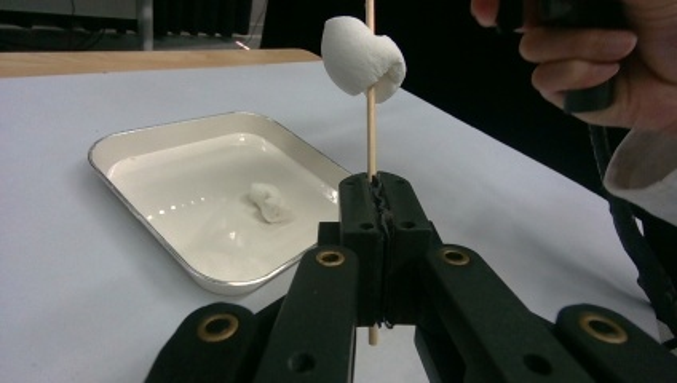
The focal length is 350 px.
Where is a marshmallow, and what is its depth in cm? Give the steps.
Location: (264, 195)
Opposite edges: (256, 184), (283, 221)
Apparent span = √((283 − 256)² + (221 − 184)²) = 46 px
Physical span ≈ 3.4 cm
Distance = focal length × physical span ÷ apparent span = 350 × 3.4 ÷ 46 = 25.9 cm
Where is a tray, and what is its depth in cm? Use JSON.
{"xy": [179, 169], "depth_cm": 25.0}
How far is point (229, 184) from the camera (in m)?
0.255
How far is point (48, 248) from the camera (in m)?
0.176
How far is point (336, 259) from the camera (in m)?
0.075
